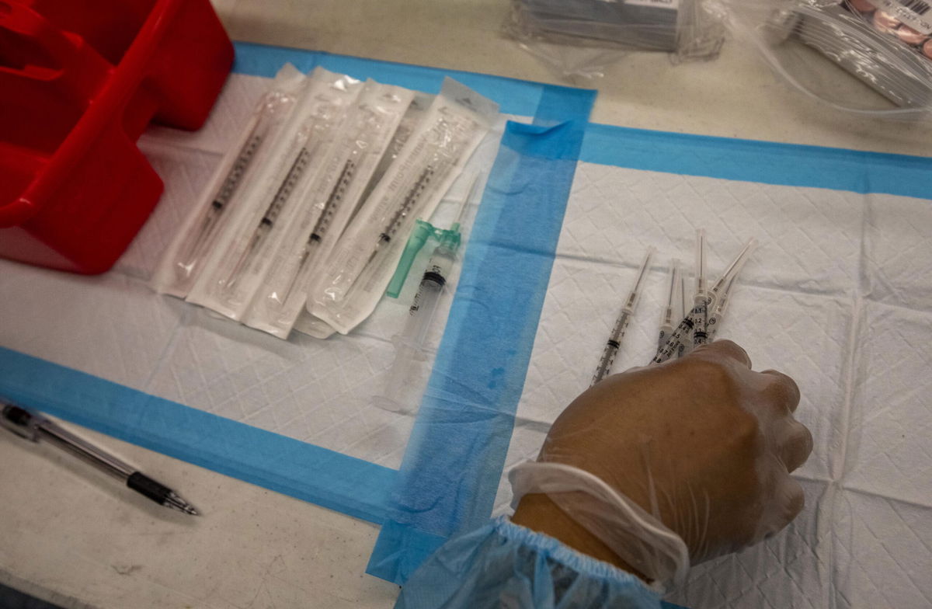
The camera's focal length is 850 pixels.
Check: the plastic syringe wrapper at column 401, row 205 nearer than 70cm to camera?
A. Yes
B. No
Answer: A
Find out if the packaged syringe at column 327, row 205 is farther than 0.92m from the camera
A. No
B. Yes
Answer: A
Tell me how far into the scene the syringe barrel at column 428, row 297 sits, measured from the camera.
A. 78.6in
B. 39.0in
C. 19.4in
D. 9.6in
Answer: C
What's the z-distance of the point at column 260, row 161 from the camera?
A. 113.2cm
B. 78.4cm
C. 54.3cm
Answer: C
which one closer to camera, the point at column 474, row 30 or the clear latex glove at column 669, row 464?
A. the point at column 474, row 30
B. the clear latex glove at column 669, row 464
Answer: B
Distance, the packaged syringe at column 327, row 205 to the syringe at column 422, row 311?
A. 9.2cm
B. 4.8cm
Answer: A
